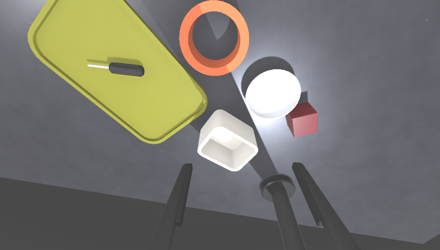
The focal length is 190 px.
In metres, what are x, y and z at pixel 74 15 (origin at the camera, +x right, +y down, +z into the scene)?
(-0.228, -0.170, 0.298)

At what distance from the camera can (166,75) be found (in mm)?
350

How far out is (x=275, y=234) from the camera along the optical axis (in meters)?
2.268

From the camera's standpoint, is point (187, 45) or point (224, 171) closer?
point (187, 45)

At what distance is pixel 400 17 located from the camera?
300mm

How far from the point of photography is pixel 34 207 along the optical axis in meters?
2.001

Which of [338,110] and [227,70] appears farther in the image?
[338,110]

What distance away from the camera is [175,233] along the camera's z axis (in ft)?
7.450

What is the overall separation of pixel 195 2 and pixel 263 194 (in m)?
0.454

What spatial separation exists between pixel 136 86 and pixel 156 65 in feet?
0.200

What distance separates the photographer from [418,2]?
0.948 feet

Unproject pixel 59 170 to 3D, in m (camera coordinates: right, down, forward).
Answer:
(-0.412, 0.117, 0.489)

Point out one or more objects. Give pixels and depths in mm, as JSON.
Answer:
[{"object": "tray", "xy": [118, 41], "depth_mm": 318}, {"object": "screwdriver", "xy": [123, 69], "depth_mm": 324}, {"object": "bowl", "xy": [273, 94], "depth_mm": 368}, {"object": "block", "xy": [302, 119], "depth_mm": 351}, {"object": "bin", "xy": [226, 143], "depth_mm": 436}]

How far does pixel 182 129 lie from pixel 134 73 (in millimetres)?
149

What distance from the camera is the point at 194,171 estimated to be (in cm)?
49.0

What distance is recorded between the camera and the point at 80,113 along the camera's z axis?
397 millimetres

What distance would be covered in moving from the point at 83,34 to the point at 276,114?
363 millimetres

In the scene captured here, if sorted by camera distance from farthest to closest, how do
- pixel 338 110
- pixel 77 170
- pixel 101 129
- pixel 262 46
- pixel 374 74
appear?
pixel 77 170, pixel 101 129, pixel 338 110, pixel 374 74, pixel 262 46
